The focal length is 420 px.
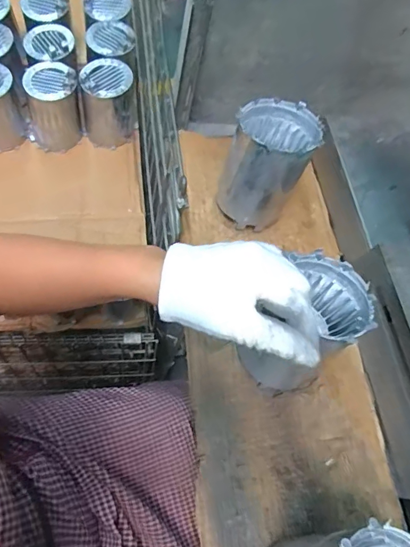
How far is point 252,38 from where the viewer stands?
22.38 inches

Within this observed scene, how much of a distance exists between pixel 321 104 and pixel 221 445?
511 millimetres

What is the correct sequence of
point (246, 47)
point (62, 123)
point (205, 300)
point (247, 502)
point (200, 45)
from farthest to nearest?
1. point (62, 123)
2. point (246, 47)
3. point (200, 45)
4. point (247, 502)
5. point (205, 300)

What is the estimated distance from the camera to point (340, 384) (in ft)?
1.609

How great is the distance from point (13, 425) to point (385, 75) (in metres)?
0.685

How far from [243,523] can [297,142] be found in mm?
423

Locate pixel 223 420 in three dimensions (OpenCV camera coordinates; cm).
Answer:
(1.6, 15.9, 44.1)

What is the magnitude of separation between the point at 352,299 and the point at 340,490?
19.8 centimetres

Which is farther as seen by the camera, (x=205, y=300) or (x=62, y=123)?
(x=62, y=123)

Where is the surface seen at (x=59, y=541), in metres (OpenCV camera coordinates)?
(-0.163, 0.300, 0.421)

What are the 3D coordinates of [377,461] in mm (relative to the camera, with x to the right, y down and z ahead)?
(178, 203, 463)

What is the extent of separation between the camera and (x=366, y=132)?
605 mm

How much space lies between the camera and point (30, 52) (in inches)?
28.08

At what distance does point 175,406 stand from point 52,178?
458 mm

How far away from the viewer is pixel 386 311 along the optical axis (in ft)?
1.544

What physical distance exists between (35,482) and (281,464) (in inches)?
10.51

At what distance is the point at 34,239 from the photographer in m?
0.382

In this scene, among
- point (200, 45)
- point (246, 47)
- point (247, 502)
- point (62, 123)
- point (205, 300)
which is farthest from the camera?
point (62, 123)

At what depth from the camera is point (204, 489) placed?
412 mm

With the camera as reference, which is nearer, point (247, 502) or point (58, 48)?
point (247, 502)

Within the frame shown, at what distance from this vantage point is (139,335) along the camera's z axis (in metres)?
0.789

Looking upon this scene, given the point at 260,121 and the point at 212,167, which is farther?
the point at 212,167

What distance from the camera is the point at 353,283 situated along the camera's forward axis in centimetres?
43.4
